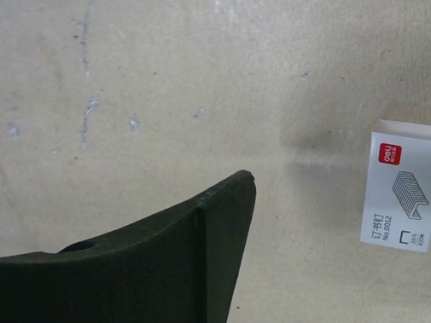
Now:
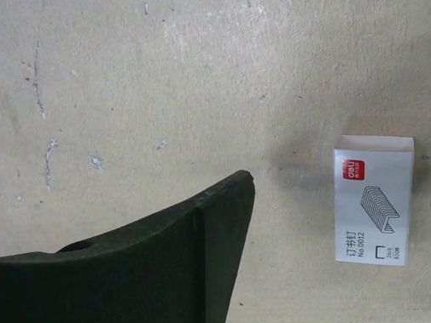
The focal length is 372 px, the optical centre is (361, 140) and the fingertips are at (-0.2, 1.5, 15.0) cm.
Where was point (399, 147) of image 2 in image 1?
out of view
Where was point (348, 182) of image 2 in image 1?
[382, 166]
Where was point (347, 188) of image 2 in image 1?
[381, 172]
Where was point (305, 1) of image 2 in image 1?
out of view
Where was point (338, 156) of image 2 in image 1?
[375, 139]
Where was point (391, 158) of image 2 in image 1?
[427, 146]
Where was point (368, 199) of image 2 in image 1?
[400, 184]
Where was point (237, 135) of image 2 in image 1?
[275, 109]
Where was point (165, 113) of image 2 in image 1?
[206, 82]
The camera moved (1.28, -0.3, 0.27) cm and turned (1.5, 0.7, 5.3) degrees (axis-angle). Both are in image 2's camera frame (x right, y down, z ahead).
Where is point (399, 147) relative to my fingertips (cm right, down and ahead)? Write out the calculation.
In image 1: out of view, so can't triangulate
Estimated depth ≈ 14.2 cm
Right of the camera = (x - centre x) × depth / focal length = (399 - 361) × 14.2 / 372 = 1.5 cm
Down from the camera = (y - centre y) × depth / focal length = (147 - 140) × 14.2 / 372 = 0.3 cm
Offset = (right, down, depth) - fingertips = (1.5, 0.3, 14.2) - (-0.2, 1.5, 15.0) = (1.7, -1.2, -0.8) cm
Would the fingertips close on that exact spot? maybe
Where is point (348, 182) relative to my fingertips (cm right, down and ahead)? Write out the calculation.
In image 1: (382, 166)
Lens distortion: small
Corrected for the turn = (382, 166) rotated by (-1.5, -0.7, -5.3) degrees = (380, 174)
Parallax in x = 380 - 348 = 32 px
Pixels from centre = 380 - 361 = 19 px
Depth = (focal length × move right - pixels from centre × move ahead) / parallax = (372 × 1.28 - 19 × 0.27) / 32 = (476.16 - 5.13) / 32 = 471.03 / 32 = 14.7 cm
Right of the camera = (x - centre x) × depth / focal length = (348 - 361) × 14.7 / 372 = -0.5 cm
Down from the camera = (y - centre y) × depth / focal length = (182 - 140) × 14.7 / 372 = 1.7 cm
Offset = (right, down, depth) - fingertips = (-0.5, 1.7, 14.7) - (-0.2, 1.5, 15.0) = (-0.3, 0.2, -0.3) cm
Would the fingertips close on that exact spot? yes
